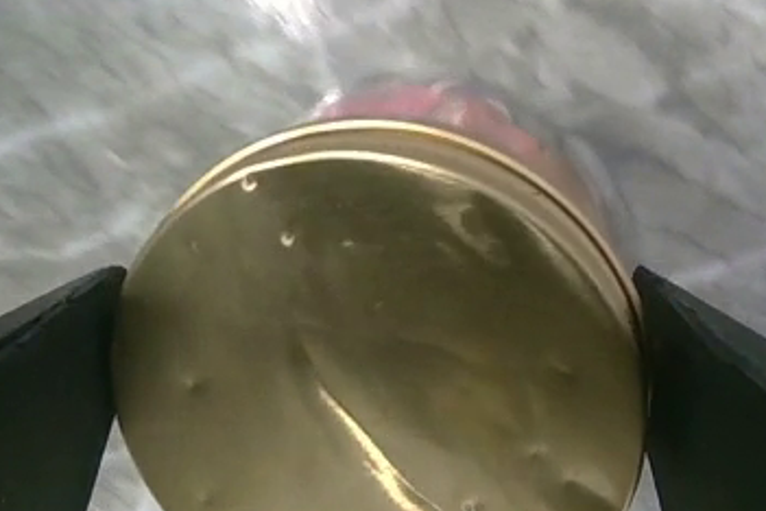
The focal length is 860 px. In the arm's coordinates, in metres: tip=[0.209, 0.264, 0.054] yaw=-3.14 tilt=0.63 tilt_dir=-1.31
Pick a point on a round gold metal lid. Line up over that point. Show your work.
Round gold metal lid: pixel (376, 365)
Going straight down, the gripper lands at: (374, 291)
Gap right in the picture ≈ 0.007 m
Gap up in the picture ≈ 0.000 m
Picture right, in the arm's axes = (cos(yaw), sin(yaw)) = (cos(-3.14), sin(-3.14)) = (-1.000, -0.002)
Picture up, in the arm's axes = (-sin(yaw), cos(yaw)) = (0.002, -1.000)
Move = gap right × picture right + gap up × picture up = 0.007 × (-1.000, -0.002) + 0.000 × (0.002, -1.000) = (-0.007, 0.000) m
Goal = tip + move = (0.209, 0.264) + (-0.007, 0.000) = (0.202, 0.264) m
Distance to move = √((-0.007)² + 0.000²) = 0.007 m
Lined up to begin with (within 0.02 m)? 0.007 < 0.02, so yes
